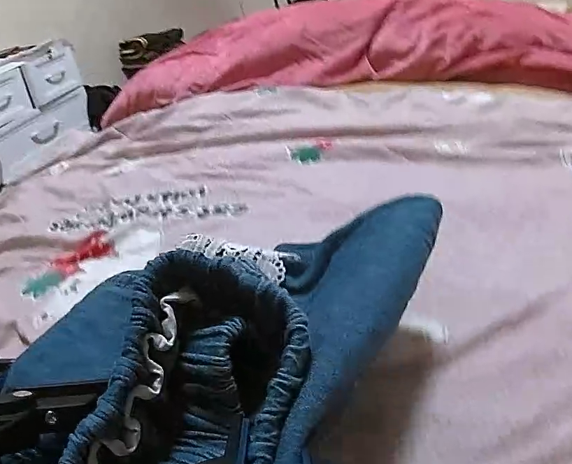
<question>Does the spot at pixel (516, 337) sit beyond the 90 mm mark from the camera?
A. No
B. Yes</question>
<answer>B. Yes</answer>
<question>Note to self: check how much farther the spot at pixel (376, 280) is from the camera than the spot at pixel (351, 376).
A. 11 mm
B. 54 mm
C. 31 mm
D. 18 mm</question>
<answer>C. 31 mm</answer>
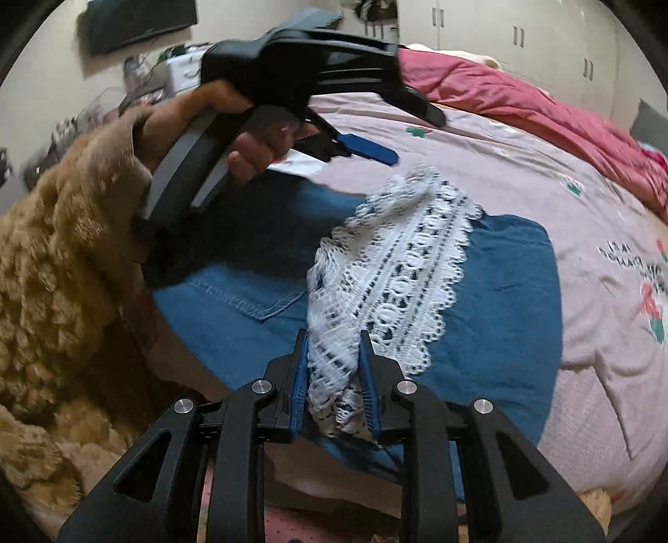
<question>Does the spot at pixel (469, 377) sit beyond the 200 mm mark from the camera?
A. No
B. Yes</question>
<answer>A. No</answer>
<question>Note to self: check how much farther the spot at pixel (486, 257) is from the camera than the spot at pixel (501, 341).
A. 37 mm
B. 21 mm
C. 108 mm
D. 63 mm</question>
<answer>A. 37 mm</answer>
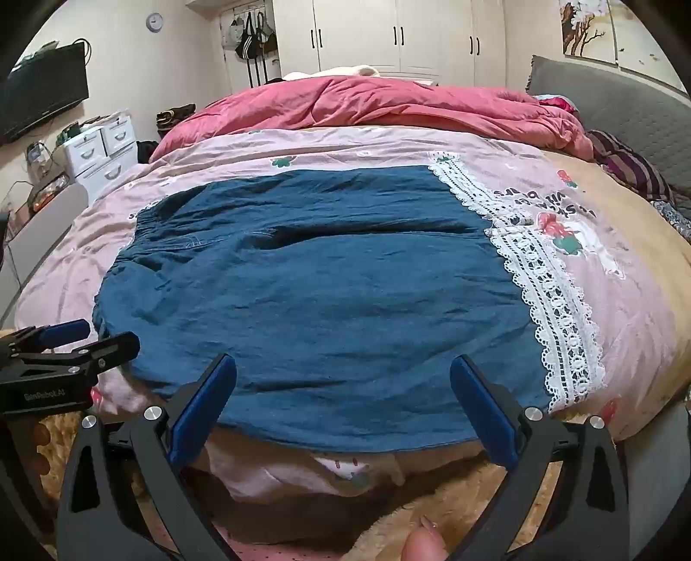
<question>Does the spot at pixel (222, 385) sit beyond the 120 mm mark from the camera?
A. No
B. Yes</question>
<answer>A. No</answer>
<question>Note to self: check how much farther the spot at pixel (333, 63) is from the camera than the spot at pixel (196, 115).
A. 721 mm
B. 1150 mm</question>
<answer>B. 1150 mm</answer>
